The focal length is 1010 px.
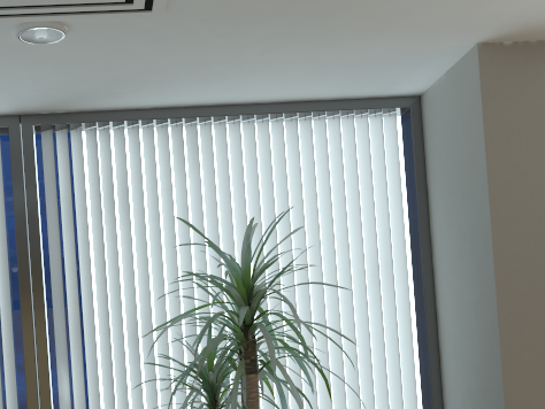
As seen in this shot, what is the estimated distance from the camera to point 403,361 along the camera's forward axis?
5.81 m

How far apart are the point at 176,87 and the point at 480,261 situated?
1774mm

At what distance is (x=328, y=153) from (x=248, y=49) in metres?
1.17

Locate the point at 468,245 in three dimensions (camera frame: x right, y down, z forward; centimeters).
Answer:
(99, 22, 530)

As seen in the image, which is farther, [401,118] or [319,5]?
[401,118]

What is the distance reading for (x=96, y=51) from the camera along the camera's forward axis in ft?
15.5

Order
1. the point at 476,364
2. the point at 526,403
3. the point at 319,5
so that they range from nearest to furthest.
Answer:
the point at 319,5, the point at 526,403, the point at 476,364

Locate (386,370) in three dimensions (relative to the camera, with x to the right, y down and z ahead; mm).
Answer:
(649, 936, 5747)

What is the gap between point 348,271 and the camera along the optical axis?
5823 millimetres

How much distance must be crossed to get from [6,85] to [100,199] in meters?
0.88

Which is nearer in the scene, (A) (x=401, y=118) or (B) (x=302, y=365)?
(B) (x=302, y=365)

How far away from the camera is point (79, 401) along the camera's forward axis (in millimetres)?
5441

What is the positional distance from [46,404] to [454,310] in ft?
7.36

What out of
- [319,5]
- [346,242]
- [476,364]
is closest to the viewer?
[319,5]

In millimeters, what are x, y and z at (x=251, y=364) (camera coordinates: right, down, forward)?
(-95, 747, 4725)

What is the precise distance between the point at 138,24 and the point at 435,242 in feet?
7.25

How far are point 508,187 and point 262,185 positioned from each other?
1.43 m

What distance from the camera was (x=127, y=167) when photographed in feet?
18.7

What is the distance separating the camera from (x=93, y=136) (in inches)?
225

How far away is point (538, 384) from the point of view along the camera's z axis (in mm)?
4911

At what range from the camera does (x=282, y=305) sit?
5714 mm

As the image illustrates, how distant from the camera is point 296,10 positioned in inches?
177

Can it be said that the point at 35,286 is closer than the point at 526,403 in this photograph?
No
